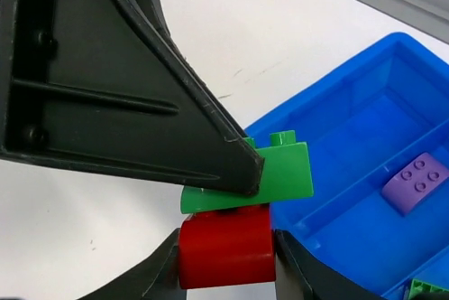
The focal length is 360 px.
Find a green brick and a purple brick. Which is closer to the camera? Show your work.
Green brick: pixel (286, 179), depth: about 12.3 cm
Purple brick: pixel (414, 183), depth: about 32.4 cm
Comparison: 12.3 < 32.4
Answer: green brick
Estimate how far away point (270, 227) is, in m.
0.13
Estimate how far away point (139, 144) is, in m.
0.12
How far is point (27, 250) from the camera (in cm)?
41.2
